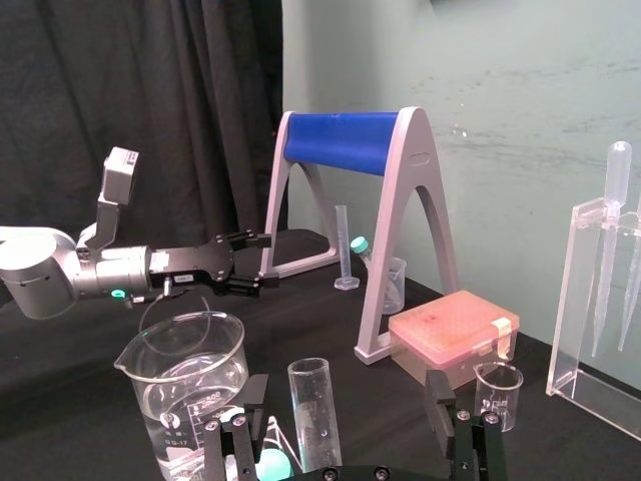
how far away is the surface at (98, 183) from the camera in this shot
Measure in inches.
46.3 in

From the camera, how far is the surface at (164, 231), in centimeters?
127.4 cm

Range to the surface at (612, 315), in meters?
0.604 m

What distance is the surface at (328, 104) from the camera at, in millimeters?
1226 mm

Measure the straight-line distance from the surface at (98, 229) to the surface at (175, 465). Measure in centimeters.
24.6 cm

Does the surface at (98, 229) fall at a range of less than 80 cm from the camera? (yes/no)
Yes

